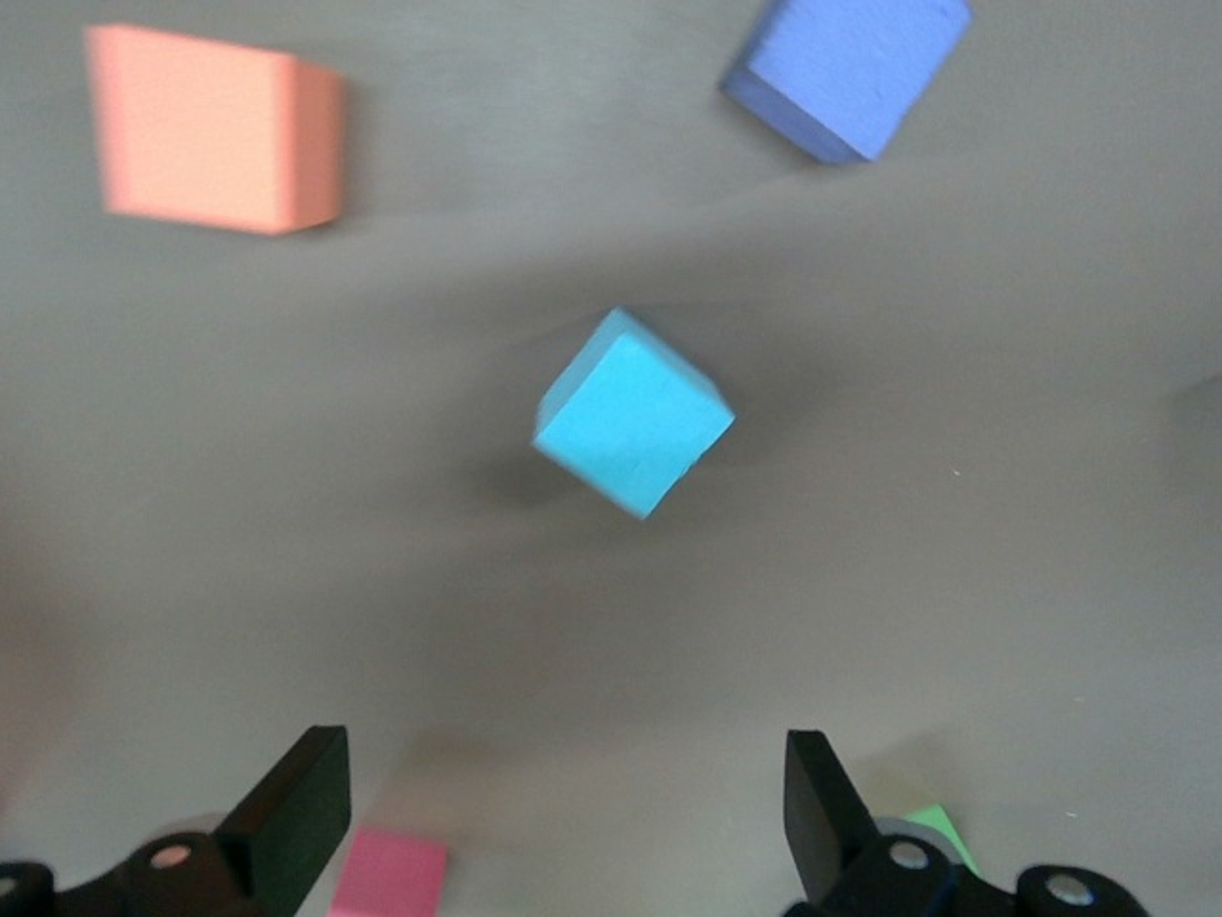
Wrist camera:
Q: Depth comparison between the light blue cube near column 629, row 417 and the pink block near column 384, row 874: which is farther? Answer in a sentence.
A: I think the pink block.
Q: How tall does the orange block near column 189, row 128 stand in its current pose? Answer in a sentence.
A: I'd say 64 mm.
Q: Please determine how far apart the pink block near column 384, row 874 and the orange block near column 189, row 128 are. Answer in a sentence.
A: My estimate is 408 mm.
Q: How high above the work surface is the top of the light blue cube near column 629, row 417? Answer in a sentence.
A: It reaches 61 mm.
